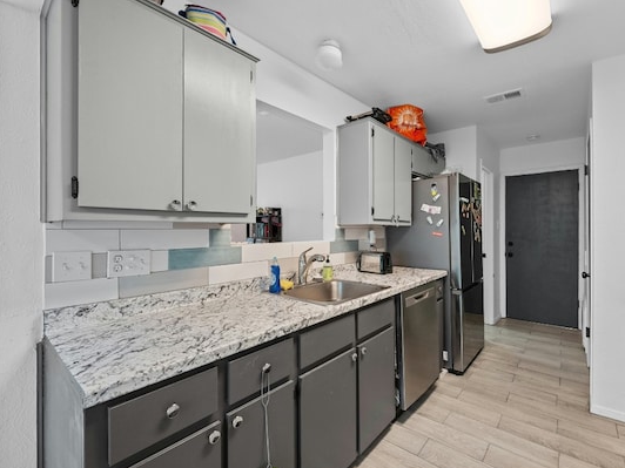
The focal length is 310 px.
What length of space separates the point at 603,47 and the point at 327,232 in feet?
7.58

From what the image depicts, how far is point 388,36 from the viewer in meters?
1.93

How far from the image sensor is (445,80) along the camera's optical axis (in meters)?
2.46

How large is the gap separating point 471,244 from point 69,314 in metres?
2.92

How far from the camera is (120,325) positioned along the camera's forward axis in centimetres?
131

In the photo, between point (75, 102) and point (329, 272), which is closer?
point (75, 102)

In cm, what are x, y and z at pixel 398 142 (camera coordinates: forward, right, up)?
(278, 80, 84)

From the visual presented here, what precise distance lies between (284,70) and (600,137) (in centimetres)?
229

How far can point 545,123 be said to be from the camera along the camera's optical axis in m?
3.33

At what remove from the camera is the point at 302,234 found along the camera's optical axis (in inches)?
239

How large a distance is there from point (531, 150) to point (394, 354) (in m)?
3.86

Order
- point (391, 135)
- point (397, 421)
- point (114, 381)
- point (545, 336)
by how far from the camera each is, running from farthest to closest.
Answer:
1. point (545, 336)
2. point (391, 135)
3. point (397, 421)
4. point (114, 381)

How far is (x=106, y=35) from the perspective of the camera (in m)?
1.13

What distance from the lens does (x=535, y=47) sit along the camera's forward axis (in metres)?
1.97

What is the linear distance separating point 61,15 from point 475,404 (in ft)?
10.1

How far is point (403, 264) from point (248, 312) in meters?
1.91

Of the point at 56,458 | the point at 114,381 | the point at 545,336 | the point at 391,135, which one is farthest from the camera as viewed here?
the point at 545,336

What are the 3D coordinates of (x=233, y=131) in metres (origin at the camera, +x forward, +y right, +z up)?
(1.52, -0.37, 0.49)

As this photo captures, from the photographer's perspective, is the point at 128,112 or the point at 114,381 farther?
the point at 128,112

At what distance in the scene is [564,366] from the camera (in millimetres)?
2774

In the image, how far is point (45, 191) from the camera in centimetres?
123

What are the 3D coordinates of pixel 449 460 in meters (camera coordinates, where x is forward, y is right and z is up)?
(1.73, 0.78, -1.28)
